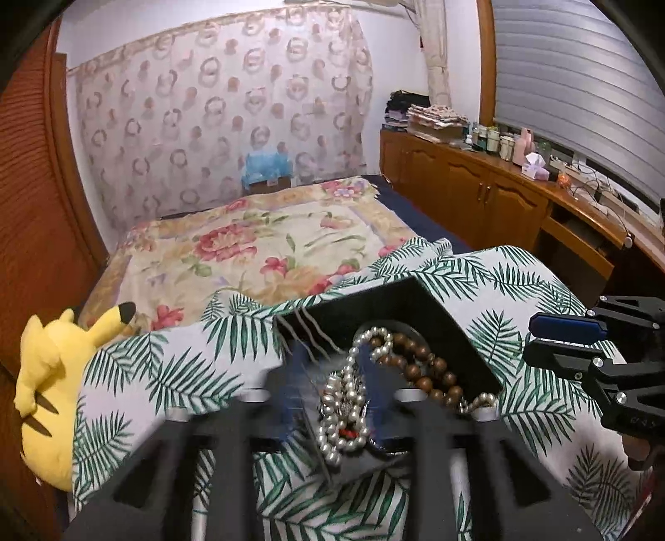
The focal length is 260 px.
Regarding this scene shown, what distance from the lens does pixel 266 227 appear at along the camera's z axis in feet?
3.329

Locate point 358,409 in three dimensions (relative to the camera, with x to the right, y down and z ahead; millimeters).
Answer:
(19, 91, 168)

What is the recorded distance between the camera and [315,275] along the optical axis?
2.459ft

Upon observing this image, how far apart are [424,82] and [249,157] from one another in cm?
162.4

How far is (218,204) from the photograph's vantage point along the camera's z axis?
1802mm

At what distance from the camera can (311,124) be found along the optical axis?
5.512ft

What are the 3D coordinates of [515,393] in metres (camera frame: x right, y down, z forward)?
(0.173, 0.104, 0.179)

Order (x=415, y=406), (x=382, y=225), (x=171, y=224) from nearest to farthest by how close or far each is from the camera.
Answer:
1. (x=415, y=406)
2. (x=382, y=225)
3. (x=171, y=224)

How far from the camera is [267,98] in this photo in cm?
145.8

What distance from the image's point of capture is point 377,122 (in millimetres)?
1835

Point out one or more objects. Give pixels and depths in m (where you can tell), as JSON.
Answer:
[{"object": "box", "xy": [399, 304], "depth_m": 0.227}, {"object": "yellow plush toy", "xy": [54, 366]}, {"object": "pearl necklace", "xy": [345, 408]}]

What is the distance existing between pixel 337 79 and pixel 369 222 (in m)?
1.373

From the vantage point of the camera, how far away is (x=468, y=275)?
30.3 centimetres

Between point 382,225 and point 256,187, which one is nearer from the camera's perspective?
point 382,225

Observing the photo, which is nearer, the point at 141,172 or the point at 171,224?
the point at 171,224

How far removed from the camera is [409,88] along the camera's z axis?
166.4cm

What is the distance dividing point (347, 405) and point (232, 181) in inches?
77.19

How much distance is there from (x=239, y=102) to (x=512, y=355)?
1997mm
